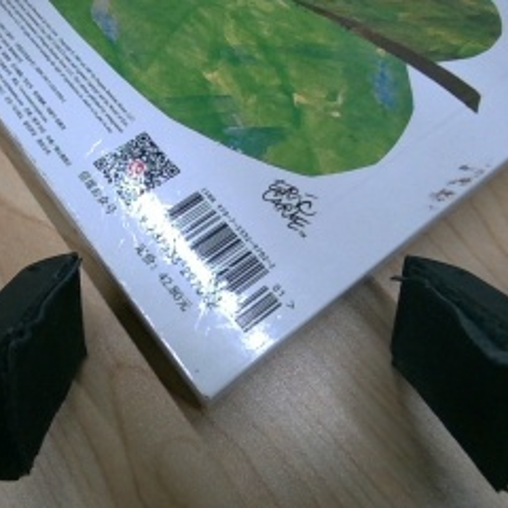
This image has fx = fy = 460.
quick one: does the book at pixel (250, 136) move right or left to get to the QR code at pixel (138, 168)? left
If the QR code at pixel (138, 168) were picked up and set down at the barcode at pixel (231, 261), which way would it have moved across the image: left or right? right
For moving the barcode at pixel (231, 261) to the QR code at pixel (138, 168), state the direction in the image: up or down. up
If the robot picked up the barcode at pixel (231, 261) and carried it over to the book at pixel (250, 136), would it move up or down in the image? up
